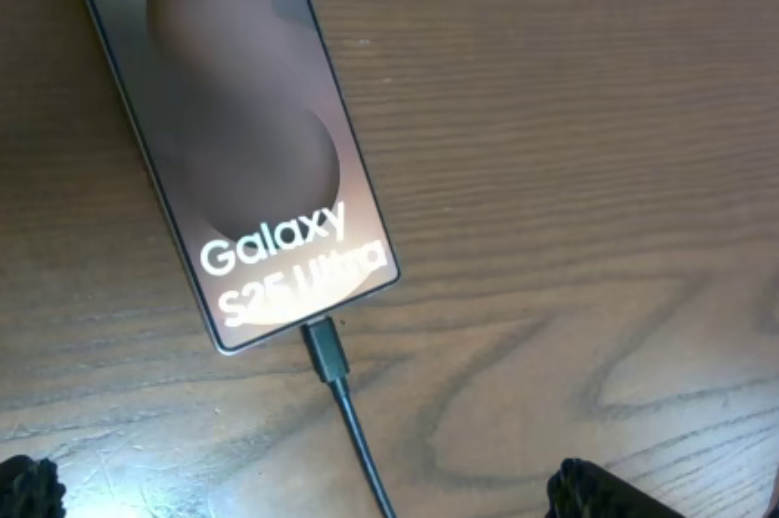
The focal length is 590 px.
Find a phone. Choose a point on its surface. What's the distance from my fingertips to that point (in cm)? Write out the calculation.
Where the fingertips would meet: at (298, 494), depth: about 9.5 cm
Phone: at (205, 22), depth: about 20.2 cm
Ahead = object depth - fingertip depth = 20.2 - 9.5 = 10.7 cm
Right of the fingertips: about -3.3 cm
Down from the fingertips: about -12.5 cm
Total distance = sqrt(ahead^2 + right^2 + down^2) = sqrt(10.7^2 + (-3.3)^2 + (-12.5)^2) = 16.8 cm
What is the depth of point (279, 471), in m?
0.221
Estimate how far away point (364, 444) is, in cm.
23.3
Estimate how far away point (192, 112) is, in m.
0.200
